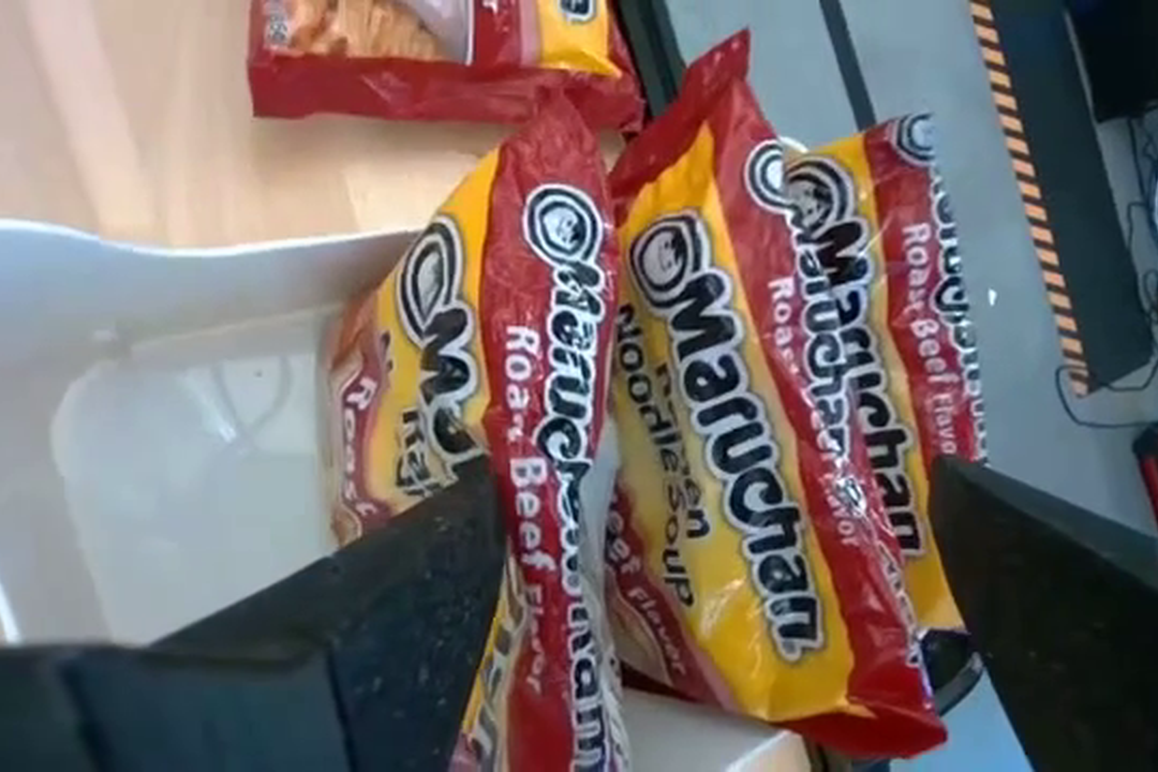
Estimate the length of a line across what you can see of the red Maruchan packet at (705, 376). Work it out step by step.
Physical size ≈ 13.1 cm
Edges: (645, 131), (791, 727)
Size in the image = sqrt((791 - 645)^2 + (727 - 131)^2) = 614 px
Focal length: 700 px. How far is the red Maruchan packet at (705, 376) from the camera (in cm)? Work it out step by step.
Distance from the camera = focal length * physical size / size in the image = 700 * 13.1 / 614 = 14.9 cm
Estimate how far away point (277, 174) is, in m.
0.191
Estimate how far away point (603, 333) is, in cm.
11.8
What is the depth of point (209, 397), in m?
0.176
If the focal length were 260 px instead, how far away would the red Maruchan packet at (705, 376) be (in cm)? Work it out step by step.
Distance from the camera = focal length * physical size / size in the image = 260 * 13.1 / 614 = 5.5 cm
